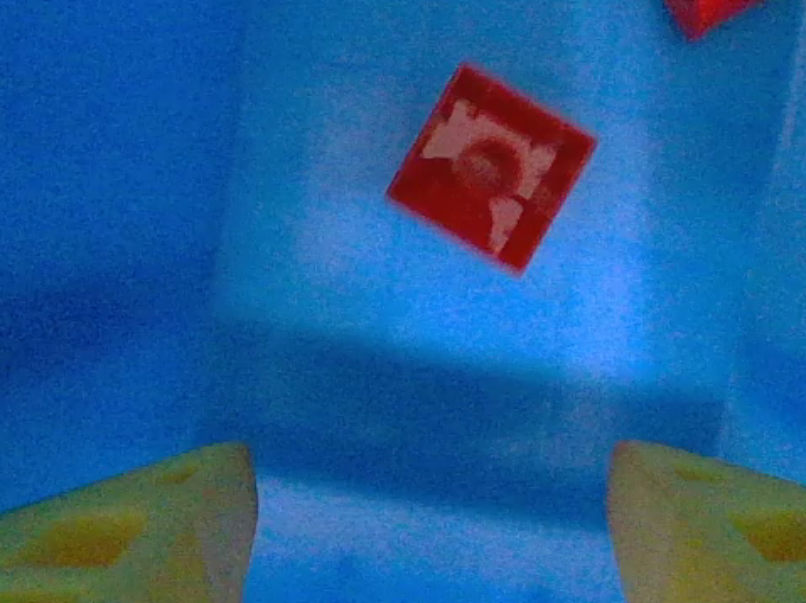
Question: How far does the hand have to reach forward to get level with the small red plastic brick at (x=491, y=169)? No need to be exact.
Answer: 6 cm from the fingertips.

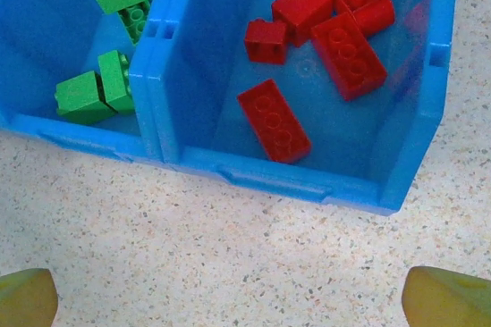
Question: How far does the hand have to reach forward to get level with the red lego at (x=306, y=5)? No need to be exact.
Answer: 23 cm from the fingertips.

